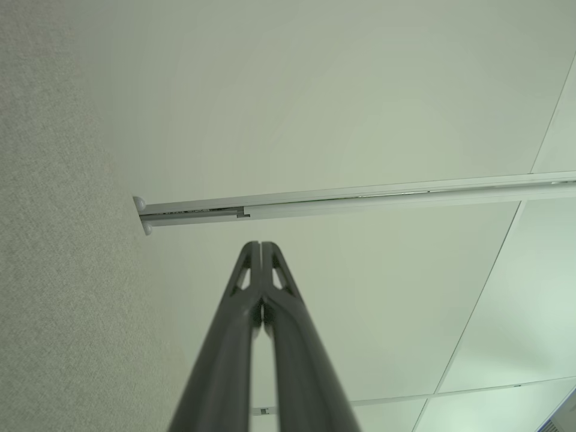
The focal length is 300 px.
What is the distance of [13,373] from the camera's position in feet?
0.51

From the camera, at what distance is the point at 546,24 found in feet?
1.78

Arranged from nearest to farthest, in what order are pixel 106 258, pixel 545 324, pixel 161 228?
pixel 106 258 → pixel 161 228 → pixel 545 324

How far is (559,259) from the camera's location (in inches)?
32.96

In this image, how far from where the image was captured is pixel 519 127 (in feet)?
2.07

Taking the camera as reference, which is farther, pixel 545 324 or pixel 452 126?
pixel 545 324

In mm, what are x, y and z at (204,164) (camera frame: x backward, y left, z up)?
(-638, 186, 114)

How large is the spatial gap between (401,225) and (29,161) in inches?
27.51

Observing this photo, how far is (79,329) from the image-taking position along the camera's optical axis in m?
0.22

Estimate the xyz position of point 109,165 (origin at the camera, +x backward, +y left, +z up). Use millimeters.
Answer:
(-302, 193, 54)

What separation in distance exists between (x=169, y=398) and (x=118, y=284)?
7.85 inches

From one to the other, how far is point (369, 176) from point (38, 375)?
2.047 ft

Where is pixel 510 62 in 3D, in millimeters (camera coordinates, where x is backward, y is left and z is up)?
(-564, -419, 291)

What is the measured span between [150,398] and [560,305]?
1155 millimetres

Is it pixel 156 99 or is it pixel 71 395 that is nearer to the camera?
pixel 71 395

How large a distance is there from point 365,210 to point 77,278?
1.892 ft

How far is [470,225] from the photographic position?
747 mm

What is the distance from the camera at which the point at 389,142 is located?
62.6cm

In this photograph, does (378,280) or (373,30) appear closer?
(373,30)

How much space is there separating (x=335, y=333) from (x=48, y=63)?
91.2cm

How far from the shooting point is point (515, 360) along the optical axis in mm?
1061

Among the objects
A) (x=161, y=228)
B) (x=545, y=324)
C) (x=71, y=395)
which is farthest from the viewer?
(x=545, y=324)

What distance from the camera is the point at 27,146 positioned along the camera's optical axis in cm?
18.5
